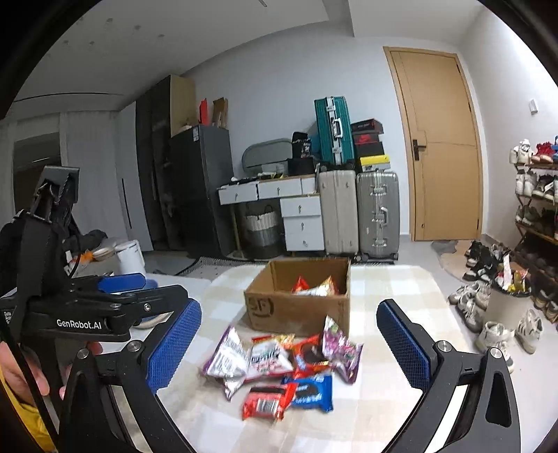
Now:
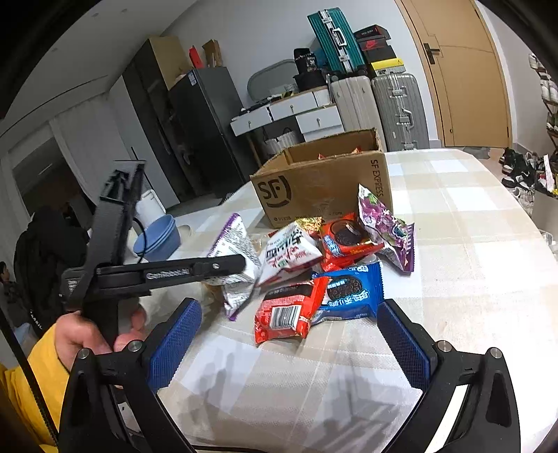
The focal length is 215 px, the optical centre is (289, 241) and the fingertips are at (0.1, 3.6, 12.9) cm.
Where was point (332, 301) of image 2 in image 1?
[297, 398]
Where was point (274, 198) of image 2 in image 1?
[259, 311]
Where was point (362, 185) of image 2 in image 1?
[329, 316]
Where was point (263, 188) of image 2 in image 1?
[252, 302]
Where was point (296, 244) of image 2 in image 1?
[275, 358]
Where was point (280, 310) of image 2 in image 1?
[264, 401]
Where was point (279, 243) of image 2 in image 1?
[262, 353]
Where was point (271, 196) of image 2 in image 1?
[257, 309]
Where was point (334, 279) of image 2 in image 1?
[300, 385]
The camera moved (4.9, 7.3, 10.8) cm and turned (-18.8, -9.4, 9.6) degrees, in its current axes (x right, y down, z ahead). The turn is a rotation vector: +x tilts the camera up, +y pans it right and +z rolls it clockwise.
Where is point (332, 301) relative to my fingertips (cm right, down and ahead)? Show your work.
Match in image 1: (297, 398)
Lens distortion: too large to triangulate
Estimated depth ~ 19.9 cm
Right of the camera ~ 4.2 cm
Down from the camera ~ 5.7 cm
Offset = (right, down, depth) - fingertips = (4.2, 5.7, 19.9) - (0.1, 3.6, 12.9) = (4.1, 2.1, 7.0) cm
Between the fingers? no
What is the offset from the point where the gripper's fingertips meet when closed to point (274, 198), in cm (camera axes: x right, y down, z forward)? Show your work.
Match in image 1: (259, 311)
Lens distortion: too large to triangulate
Estimated depth ~ 34.8 cm
Right of the camera ~ -2.3 cm
Down from the camera ~ -7.1 cm
Offset = (right, down, depth) - fingertips = (-2.3, -7.1, 34.8) - (0.1, 3.6, 12.9) = (-2.4, -10.7, 21.9) cm
Between the fingers? no
